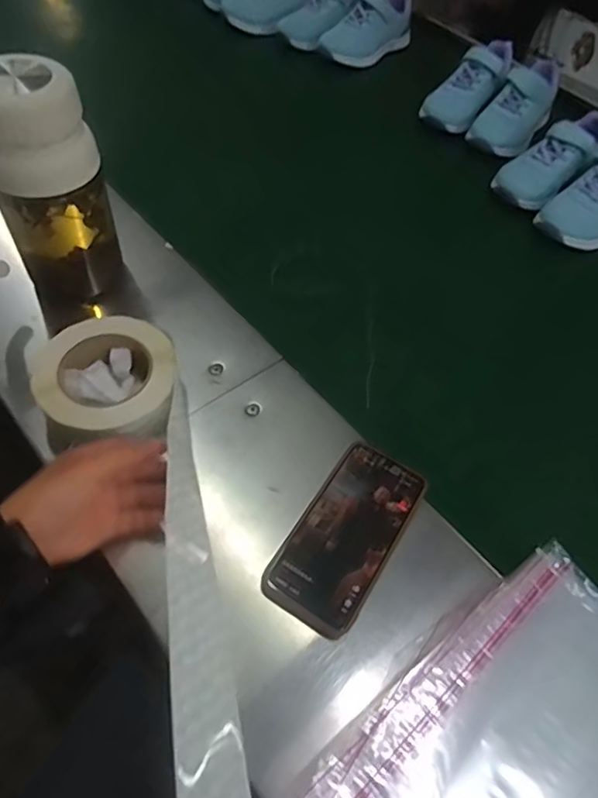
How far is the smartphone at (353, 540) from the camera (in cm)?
44.9
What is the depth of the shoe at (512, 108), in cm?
85.7
